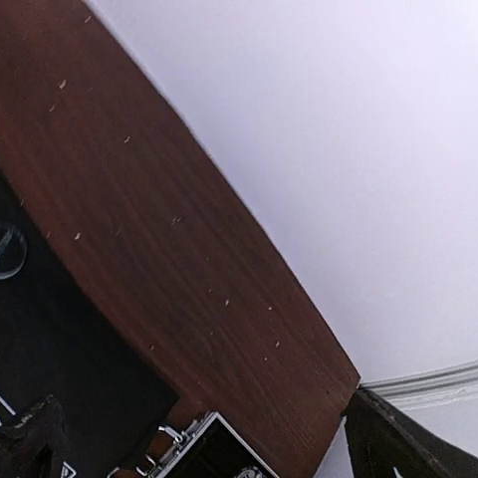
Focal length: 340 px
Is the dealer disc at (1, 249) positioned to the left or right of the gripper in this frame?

left

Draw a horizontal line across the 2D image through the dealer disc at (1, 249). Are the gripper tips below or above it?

below

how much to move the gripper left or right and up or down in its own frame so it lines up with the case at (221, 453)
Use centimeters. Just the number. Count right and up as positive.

[2.3, -29.3]

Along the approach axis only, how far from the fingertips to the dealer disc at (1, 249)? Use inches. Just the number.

9.0

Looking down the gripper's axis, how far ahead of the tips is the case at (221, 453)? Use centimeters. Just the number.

15.6

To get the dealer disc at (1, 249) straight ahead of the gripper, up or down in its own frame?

down

